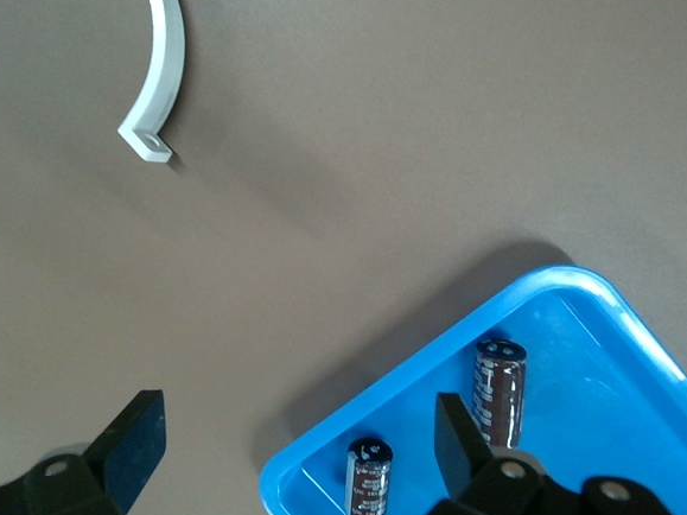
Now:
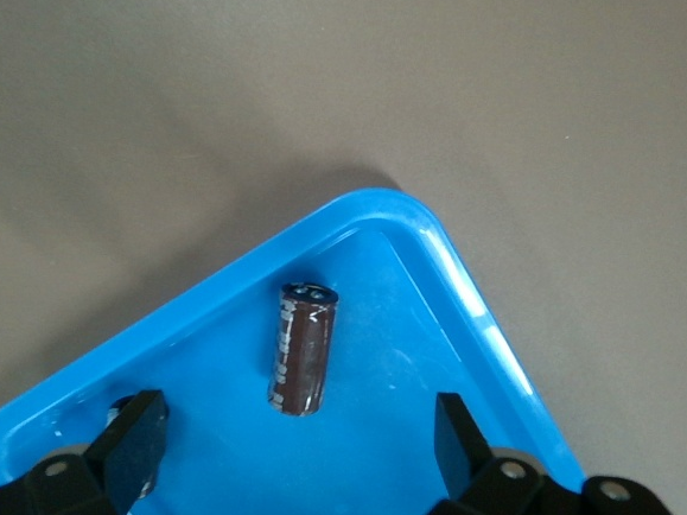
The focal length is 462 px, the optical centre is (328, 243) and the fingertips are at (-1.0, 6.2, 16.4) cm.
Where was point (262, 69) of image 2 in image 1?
[436, 177]
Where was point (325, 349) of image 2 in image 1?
[521, 395]
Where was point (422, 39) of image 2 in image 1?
[574, 130]
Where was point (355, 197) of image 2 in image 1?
[538, 277]
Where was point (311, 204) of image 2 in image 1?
[496, 284]
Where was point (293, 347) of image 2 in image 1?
[495, 396]
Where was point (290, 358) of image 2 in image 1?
[493, 405]
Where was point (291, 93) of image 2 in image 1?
[462, 191]
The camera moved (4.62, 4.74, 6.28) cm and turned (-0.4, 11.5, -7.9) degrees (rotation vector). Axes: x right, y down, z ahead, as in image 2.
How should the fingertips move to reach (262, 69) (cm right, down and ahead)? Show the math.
In image 1: (436, 177)
Lens distortion: small
Without the rotation = (436, 177) rotated by (0.4, -11.5, 7.9) degrees = (350, 184)
Disparity in y = 184 - 69 = 115 px
Pixels from centre = 184 - 243 = -59 px
Depth = (focal length * move down - pixels from centre * move ahead) / disparity = (462 * 4.74 - (-59) * 6.28) / 115 = (2189.88 - (-370.52)) / 115 = 2560.4 / 115 = 22.3 cm
Right of the camera = (x - centre x) * depth / focal length = (262 - 328) * 22.3 / 462 = -3.2 cm
Down from the camera = (y - centre y) * depth / focal length = (69 - 243) * 22.3 / 462 = -8.4 cm
Offset = (right, down, depth) - fingertips = (-3.2, -8.4, 22.3) - (-1.0, 6.2, 16.4) = (-2.2, -14.6, 5.9) cm
If I closed now, would that point be between the fingertips? no
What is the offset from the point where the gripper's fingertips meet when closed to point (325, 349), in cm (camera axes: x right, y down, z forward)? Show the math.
In image 1: (521, 395)
Lens distortion: small
Without the rotation = (521, 395) rotated by (0.4, -11.5, 7.9) degrees = (399, 401)
Disparity in x = 399 - 325 = 74 px
Pixels from centre = 399 - 328 = 71 px
Depth = (focal length * move right - pixels from centre * move ahead) / disparity = (462 * 4.62 - 71 * 6.28) / 74 = (2134.44 - 445.88) / 74 = 1688.56 / 74 = 22.8 cm
Right of the camera = (x - centre x) * depth / focal length = (325 - 328) * 22.8 / 462 = -0.1 cm
Down from the camera = (y - centre y) * depth / focal length = (349 - 243) * 22.8 / 462 = 5.2 cm
Offset = (right, down, depth) - fingertips = (-0.1, 5.2, 22.8) - (-1.0, 6.2, 16.4) = (0.9, -1.0, 6.4) cm
If I closed now, would that point be between the fingertips? no
